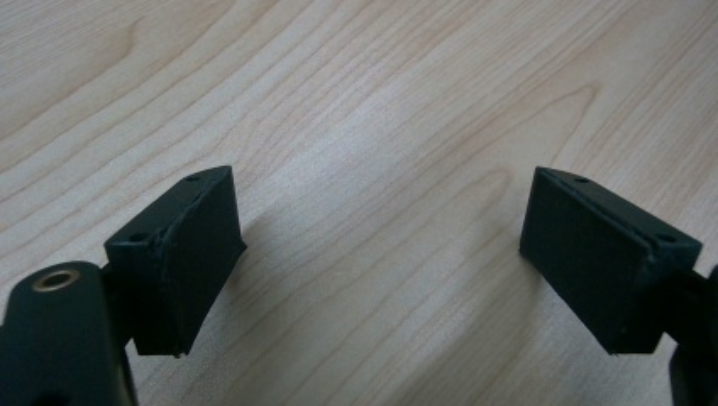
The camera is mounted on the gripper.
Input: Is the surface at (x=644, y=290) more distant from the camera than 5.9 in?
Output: no
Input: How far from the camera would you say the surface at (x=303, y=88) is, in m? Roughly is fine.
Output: It's roughly 0.13 m from the lens.
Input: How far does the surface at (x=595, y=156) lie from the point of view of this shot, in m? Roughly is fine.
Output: It's roughly 0.12 m from the lens.
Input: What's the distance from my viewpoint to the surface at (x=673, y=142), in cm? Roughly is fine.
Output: 12 cm.
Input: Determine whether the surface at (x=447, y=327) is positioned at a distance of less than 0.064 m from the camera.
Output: no
